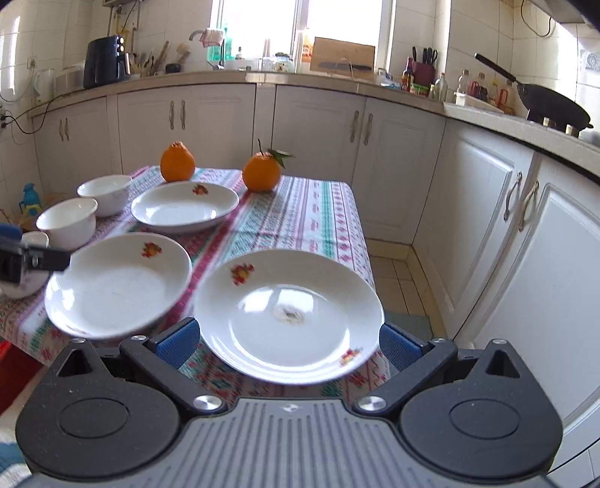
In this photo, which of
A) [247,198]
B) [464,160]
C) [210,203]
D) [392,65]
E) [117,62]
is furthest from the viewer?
[392,65]

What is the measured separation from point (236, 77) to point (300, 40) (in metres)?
0.632

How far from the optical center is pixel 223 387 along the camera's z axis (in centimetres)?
21.2

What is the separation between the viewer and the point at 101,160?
1.258 m

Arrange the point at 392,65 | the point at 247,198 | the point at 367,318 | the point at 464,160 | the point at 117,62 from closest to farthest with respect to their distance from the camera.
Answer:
the point at 367,318, the point at 247,198, the point at 464,160, the point at 117,62, the point at 392,65

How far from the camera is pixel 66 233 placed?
30.6cm

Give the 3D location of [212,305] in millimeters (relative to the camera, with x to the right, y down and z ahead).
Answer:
(-77, 46, 267)

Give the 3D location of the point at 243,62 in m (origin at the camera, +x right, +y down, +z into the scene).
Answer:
(-0.284, -1.170, 1.368)

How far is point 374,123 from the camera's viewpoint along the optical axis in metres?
1.060

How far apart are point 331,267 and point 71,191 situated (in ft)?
6.144

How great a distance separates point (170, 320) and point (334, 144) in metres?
1.087

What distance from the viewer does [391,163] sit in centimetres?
115.0

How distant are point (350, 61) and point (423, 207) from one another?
901 mm

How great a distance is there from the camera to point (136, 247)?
1.088 feet

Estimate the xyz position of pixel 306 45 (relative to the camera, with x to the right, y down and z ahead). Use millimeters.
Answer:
(90, -1217, 1264)

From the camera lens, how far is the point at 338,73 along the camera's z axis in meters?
1.273

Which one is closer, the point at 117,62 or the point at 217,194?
the point at 217,194

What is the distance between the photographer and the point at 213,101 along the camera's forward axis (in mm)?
1077

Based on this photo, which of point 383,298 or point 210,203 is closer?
point 210,203

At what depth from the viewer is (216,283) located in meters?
0.286

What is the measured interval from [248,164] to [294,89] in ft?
2.319

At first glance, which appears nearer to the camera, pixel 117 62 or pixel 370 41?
pixel 117 62

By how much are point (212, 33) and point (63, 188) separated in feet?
4.450
